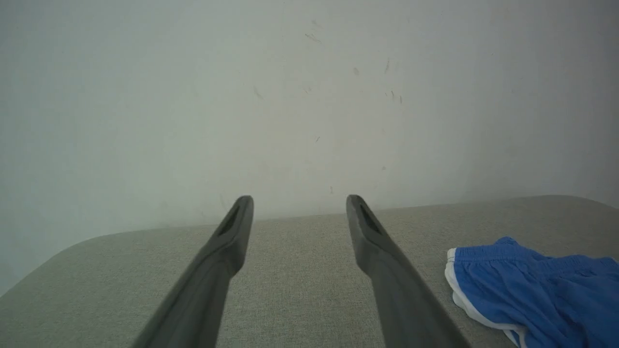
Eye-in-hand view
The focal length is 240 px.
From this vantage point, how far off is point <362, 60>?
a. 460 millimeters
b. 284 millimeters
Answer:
a
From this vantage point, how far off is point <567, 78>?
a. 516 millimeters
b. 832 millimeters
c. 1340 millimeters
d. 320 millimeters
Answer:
a
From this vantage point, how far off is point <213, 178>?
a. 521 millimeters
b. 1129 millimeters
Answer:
a
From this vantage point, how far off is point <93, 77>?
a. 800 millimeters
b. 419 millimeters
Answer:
b
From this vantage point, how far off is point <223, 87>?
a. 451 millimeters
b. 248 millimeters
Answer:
a
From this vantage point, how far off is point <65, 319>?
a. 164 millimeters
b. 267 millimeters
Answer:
b
